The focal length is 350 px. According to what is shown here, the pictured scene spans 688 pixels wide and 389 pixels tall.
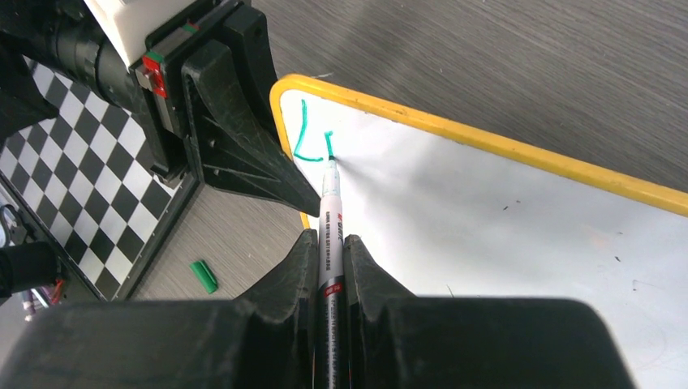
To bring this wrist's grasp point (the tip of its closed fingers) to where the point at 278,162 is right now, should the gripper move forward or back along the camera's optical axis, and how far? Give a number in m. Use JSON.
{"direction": "forward", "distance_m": 0.050}

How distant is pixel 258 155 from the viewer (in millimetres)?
191

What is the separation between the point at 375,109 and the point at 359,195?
0.068 metres

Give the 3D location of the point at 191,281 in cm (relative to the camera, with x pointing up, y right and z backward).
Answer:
(-9.8, -17.6, -41.4)

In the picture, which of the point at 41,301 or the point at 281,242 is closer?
the point at 281,242

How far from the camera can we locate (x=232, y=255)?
39.0 cm

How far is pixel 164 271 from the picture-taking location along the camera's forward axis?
42.8 centimetres

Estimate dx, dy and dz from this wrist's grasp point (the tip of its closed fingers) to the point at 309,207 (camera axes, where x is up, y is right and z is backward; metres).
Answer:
(0.013, -0.016, -0.076)

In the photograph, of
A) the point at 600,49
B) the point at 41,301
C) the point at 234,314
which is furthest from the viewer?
the point at 41,301

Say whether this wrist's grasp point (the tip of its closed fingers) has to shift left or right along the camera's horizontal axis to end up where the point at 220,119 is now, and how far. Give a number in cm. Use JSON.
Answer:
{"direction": "left", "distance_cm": 5.4}

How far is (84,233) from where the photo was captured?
447mm

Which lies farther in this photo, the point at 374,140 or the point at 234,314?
the point at 374,140

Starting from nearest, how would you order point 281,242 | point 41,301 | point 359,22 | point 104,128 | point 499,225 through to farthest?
point 499,225, point 359,22, point 281,242, point 104,128, point 41,301

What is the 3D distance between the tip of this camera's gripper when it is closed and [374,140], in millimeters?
49

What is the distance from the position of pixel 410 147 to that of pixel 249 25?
0.319 feet

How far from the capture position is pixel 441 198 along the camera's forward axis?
0.167 m

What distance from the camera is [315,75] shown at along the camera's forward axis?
34.3 centimetres

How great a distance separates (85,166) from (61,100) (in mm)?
95

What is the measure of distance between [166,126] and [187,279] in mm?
285

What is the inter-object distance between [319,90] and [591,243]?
0.128 metres

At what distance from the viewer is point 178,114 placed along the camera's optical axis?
16.9 cm

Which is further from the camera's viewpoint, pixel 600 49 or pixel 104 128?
pixel 104 128

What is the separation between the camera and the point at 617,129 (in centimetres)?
25.9

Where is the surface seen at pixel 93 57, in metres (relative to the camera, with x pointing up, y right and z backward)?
(0.073, -0.126, -0.177)

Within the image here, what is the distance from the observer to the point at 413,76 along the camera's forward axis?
0.310m

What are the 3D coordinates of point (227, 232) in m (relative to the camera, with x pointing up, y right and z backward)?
(-0.038, -0.125, -0.391)

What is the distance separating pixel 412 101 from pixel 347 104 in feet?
0.592
